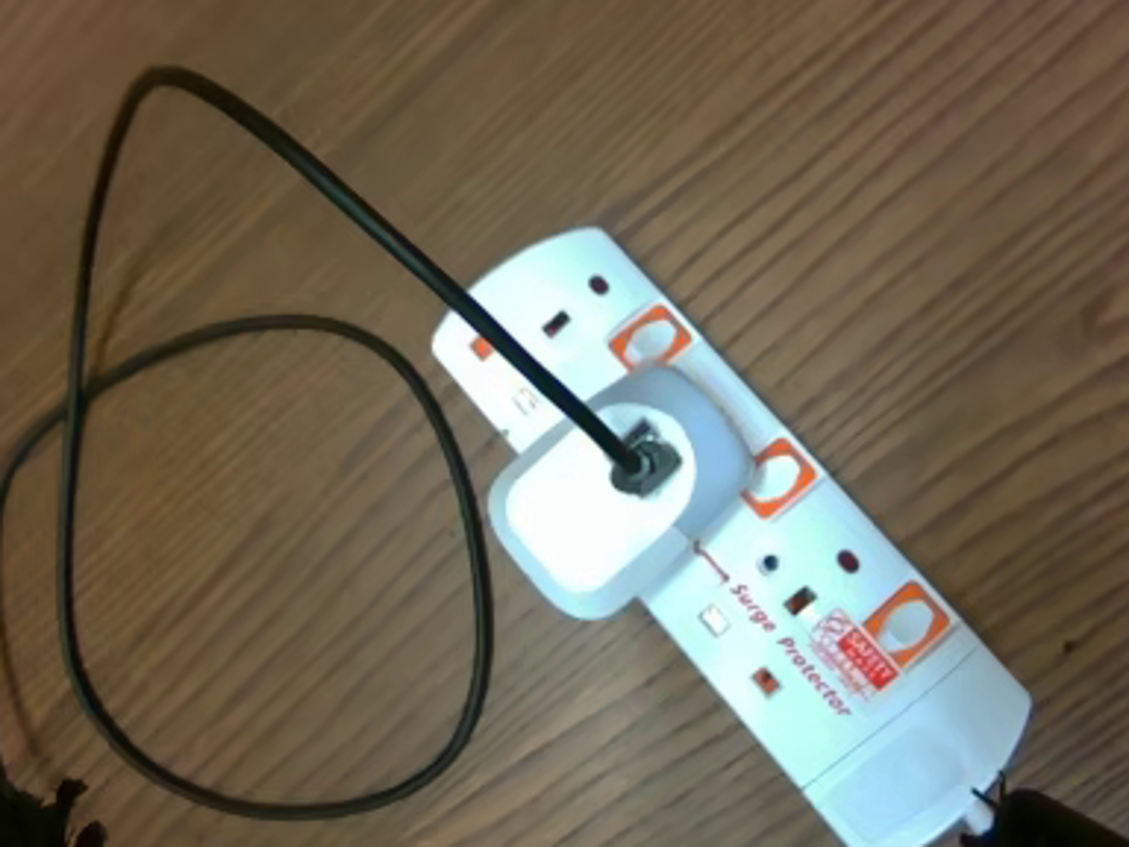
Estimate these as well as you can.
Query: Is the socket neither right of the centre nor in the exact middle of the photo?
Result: No.
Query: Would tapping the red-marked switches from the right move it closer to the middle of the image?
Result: Yes.
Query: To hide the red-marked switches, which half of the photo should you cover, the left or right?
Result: Right.
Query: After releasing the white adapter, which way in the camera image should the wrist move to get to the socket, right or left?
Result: Right.
